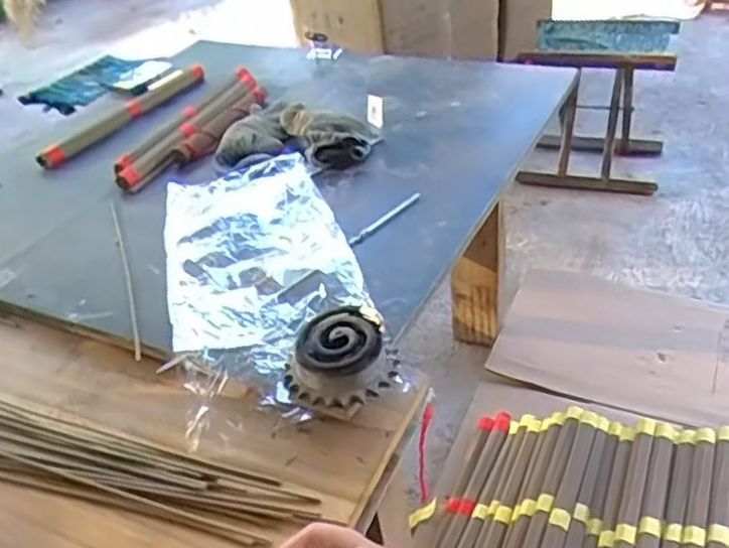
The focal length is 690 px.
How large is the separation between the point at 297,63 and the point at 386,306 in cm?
70.4

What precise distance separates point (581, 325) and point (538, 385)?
164 mm

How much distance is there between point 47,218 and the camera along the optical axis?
818mm

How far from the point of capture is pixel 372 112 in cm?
88.4

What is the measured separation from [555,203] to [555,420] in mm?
715

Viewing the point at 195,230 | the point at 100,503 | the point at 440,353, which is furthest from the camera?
the point at 440,353

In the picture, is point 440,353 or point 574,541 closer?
point 574,541

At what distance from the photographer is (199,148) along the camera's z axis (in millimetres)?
888

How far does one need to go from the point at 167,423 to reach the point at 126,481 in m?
0.06

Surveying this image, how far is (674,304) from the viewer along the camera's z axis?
1.19 metres

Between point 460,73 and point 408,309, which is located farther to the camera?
point 460,73

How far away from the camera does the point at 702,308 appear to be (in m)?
1.18

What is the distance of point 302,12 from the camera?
6.606 ft

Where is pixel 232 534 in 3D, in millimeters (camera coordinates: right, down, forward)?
(-89, 174, 463)

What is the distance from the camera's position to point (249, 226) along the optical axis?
0.70 meters

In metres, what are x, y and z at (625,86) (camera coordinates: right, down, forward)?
(0.559, -0.402, 1.479)

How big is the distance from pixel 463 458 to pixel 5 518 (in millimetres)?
647

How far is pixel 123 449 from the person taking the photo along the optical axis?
21.06 inches

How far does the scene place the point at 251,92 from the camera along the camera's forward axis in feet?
3.35

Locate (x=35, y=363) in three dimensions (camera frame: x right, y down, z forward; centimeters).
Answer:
(-29.9, 8.1, 62.8)

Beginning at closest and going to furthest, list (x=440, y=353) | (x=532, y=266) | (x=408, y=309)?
1. (x=408, y=309)
2. (x=440, y=353)
3. (x=532, y=266)

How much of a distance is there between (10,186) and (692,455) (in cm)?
91.4

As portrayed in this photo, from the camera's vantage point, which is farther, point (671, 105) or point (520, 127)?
point (671, 105)
